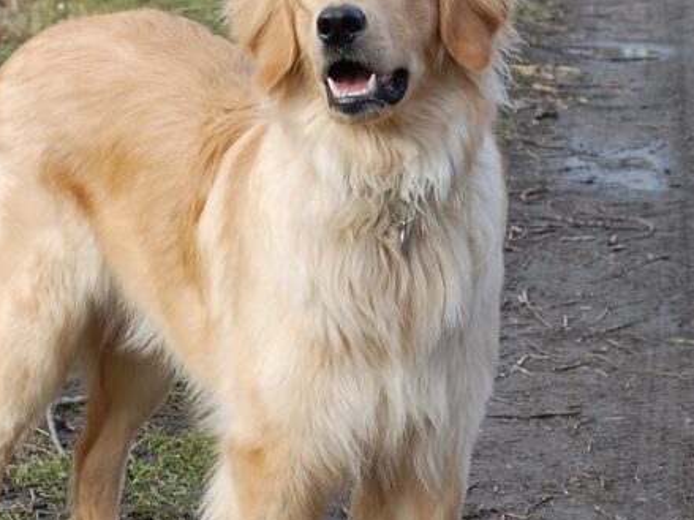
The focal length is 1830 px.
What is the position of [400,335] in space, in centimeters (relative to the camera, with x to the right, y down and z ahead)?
(12, 17, 400)

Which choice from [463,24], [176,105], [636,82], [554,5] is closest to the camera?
[463,24]

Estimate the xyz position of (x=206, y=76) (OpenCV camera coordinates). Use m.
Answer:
(-0.38, -0.50, 4.96)

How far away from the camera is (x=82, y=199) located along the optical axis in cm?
490

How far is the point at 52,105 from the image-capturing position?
196 inches

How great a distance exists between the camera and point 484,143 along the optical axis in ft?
13.7

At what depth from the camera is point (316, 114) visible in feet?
13.4

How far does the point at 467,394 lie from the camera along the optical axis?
13.5 ft

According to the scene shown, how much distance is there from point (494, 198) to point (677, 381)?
259cm

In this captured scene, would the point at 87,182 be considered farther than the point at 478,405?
Yes

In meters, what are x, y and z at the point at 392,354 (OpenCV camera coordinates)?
(0.10, 0.21, 4.01)

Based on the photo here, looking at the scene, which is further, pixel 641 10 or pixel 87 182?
pixel 641 10

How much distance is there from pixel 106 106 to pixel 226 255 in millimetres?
792

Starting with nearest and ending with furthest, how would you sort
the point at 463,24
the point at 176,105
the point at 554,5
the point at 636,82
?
the point at 463,24 < the point at 176,105 < the point at 636,82 < the point at 554,5

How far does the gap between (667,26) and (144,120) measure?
9366 millimetres

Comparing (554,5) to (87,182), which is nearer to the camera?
(87,182)

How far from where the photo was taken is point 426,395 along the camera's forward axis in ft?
13.2

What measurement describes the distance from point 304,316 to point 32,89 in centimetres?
139

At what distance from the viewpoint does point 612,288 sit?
760 cm

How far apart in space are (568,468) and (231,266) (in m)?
1.94

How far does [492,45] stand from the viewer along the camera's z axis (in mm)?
4103

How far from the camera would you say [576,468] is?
5851 mm

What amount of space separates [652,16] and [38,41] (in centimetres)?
944
